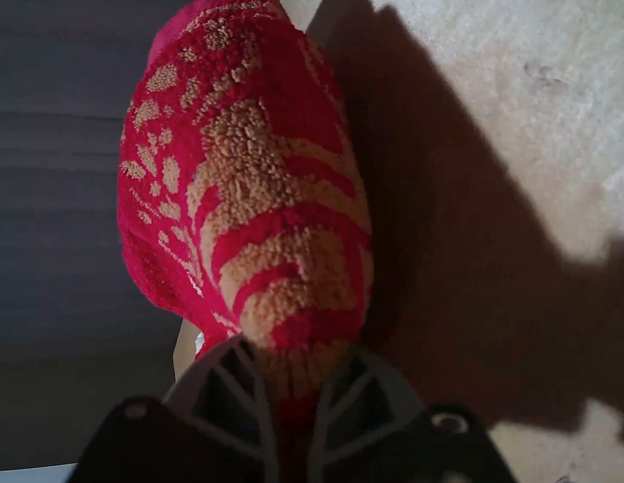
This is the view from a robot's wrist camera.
Measured from the camera, the surface at [320, 153] is 12.1 centimetres away.
In the comparison between the surface at [329, 248] and the surface at [414, 304], the closer to the camera is the surface at [329, 248].
Between the surface at [552, 476] and the surface at [133, 438], the one more in the foreground is the surface at [133, 438].
The camera sees the surface at [196, 78] at a depth of 13.0 centimetres.
The z-distance from the camera to the surface at [26, 323] is 159.0 centimetres.
The actual distance between the surface at [196, 78] and the surface at [133, 438] is close to 10.8 centimetres.
Straight-line distance, the surface at [320, 153] to the surface at [329, 248]: 3.1 centimetres.
